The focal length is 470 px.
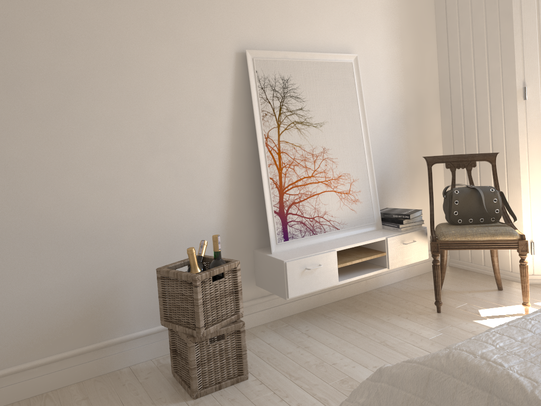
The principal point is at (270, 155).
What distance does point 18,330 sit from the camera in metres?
2.10

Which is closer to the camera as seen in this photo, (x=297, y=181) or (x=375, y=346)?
(x=375, y=346)

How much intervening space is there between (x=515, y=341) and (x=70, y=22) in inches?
86.1

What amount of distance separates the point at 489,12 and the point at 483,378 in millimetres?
2752

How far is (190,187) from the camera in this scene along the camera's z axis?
8.30ft

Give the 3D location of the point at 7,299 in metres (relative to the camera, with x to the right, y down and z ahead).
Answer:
(-1.17, 0.64, 2.08)

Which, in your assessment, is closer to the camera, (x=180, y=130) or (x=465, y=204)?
(x=180, y=130)

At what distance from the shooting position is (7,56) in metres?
2.08

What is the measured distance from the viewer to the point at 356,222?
9.70ft

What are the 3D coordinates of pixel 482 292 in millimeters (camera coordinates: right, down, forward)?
(1370, 882, 3011)

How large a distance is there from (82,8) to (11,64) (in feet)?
1.39

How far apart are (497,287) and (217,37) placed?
237 centimetres

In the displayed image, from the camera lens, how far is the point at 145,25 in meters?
2.40

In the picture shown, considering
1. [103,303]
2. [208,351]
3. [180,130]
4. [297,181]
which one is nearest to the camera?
[208,351]

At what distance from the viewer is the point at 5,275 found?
2071 millimetres

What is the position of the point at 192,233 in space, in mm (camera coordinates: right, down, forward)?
(-426, 423, 2532)

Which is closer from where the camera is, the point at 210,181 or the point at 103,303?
the point at 103,303

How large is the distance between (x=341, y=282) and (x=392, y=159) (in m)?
1.07

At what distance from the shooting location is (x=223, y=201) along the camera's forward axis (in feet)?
8.63

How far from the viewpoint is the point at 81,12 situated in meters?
2.24

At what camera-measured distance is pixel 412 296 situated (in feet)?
9.92

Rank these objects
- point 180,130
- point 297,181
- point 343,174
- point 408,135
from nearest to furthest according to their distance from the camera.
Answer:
point 180,130 → point 297,181 → point 343,174 → point 408,135

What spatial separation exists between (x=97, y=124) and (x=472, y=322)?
2253 millimetres
